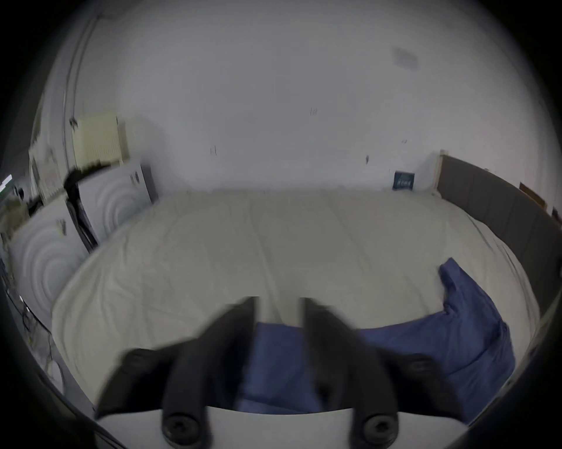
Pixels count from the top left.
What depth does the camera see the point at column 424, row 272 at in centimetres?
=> 32.7
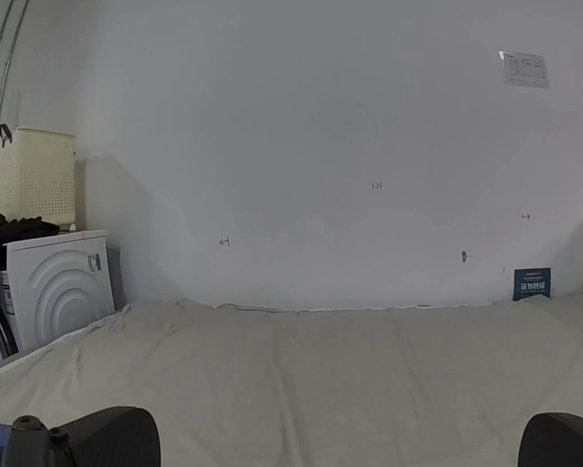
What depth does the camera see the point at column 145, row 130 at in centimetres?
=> 144.4
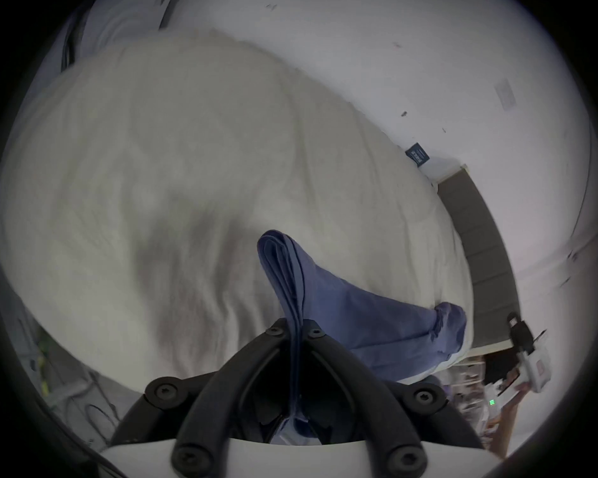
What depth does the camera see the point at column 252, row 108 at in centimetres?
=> 31.1
